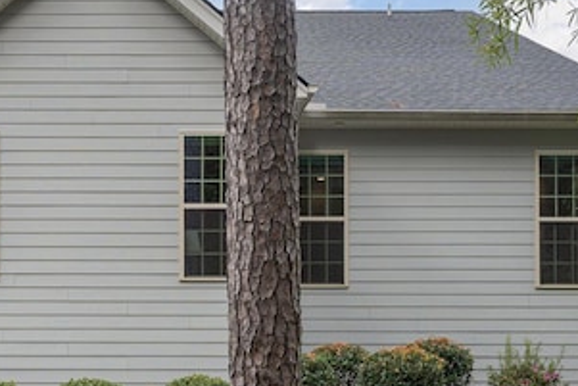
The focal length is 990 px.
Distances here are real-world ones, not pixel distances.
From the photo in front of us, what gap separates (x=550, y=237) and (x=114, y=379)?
5.68 m

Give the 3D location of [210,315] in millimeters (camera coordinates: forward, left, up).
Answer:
(11236, 895, -1395)

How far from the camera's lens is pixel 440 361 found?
11.2 meters

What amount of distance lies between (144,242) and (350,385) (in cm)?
278

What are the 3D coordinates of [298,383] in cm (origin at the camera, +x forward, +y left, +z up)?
(527, -5, -100)

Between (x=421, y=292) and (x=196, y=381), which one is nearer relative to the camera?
(x=196, y=381)

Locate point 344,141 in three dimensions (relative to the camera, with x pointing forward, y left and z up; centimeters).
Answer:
(1259, -68, 65)

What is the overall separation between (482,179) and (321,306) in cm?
257

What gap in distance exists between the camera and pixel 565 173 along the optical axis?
12912 millimetres

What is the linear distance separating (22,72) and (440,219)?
5.43 m

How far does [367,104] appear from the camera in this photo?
12359 mm

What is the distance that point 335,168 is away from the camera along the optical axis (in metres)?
12.6

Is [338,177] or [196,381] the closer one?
[196,381]

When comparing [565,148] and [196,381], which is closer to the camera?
[196,381]

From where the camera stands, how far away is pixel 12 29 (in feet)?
36.1

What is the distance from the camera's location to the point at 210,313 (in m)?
11.2

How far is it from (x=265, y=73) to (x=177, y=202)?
19.9 ft

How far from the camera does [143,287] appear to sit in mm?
11152

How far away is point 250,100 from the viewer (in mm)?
5304

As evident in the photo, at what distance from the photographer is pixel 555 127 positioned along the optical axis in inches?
503

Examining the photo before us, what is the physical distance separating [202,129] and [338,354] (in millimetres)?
2937
